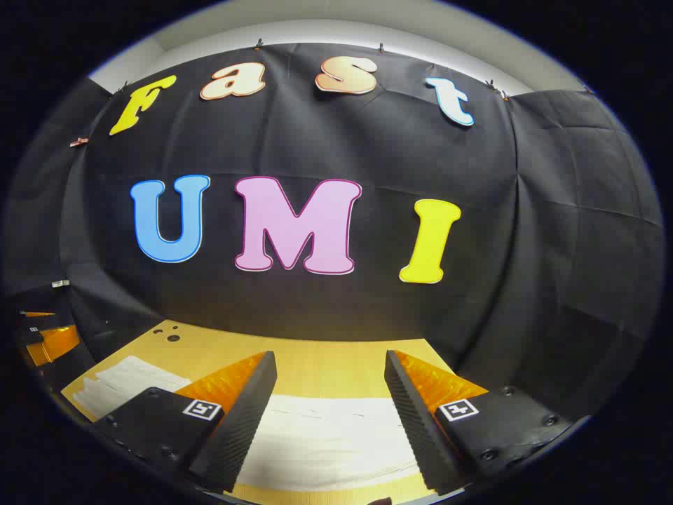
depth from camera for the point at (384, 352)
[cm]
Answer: 71.7 centimetres.
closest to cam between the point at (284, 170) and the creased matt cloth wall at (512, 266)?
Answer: The point at (284, 170).
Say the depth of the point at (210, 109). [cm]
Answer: 47.7 centimetres.
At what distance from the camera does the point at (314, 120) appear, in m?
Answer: 0.538 metres.
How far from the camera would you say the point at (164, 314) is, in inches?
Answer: 26.2 inches.
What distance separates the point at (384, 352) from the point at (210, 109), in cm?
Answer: 109.7 centimetres.
